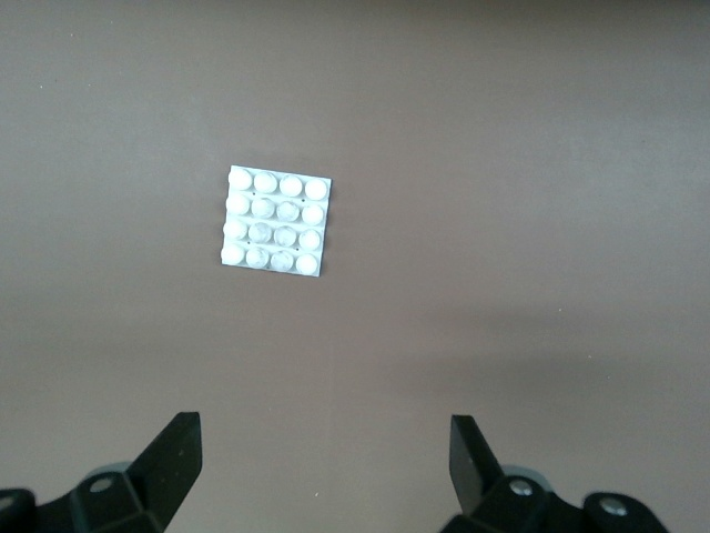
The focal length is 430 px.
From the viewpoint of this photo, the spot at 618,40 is 53.0 cm away.
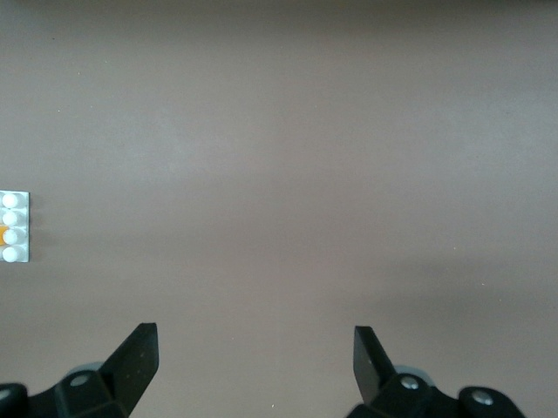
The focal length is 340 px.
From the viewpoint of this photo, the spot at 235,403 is 60.8 cm away.
